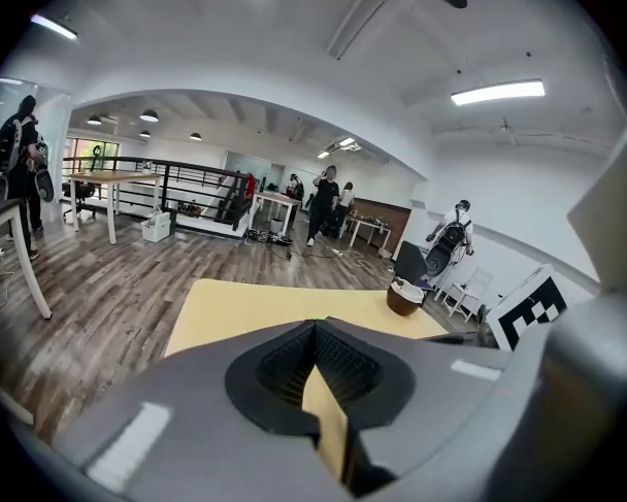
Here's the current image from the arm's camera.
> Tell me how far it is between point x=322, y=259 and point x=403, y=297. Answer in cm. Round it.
236 cm
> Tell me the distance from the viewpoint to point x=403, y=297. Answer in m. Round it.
0.36 m
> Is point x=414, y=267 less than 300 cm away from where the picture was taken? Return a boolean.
true
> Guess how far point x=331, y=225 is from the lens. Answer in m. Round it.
4.63 m
